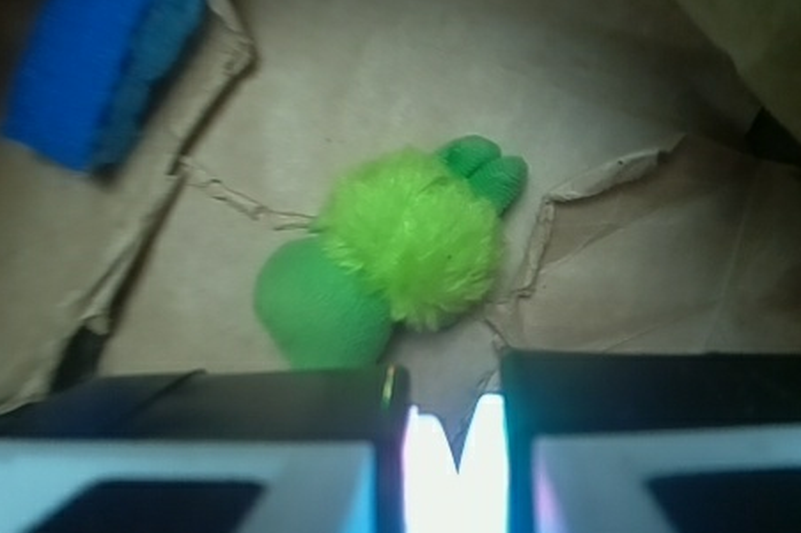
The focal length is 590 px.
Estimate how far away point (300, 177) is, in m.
0.170
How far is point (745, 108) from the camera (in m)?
0.156
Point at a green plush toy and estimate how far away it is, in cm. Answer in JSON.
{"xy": [403, 248], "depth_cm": 13.6}
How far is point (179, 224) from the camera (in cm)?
16.9
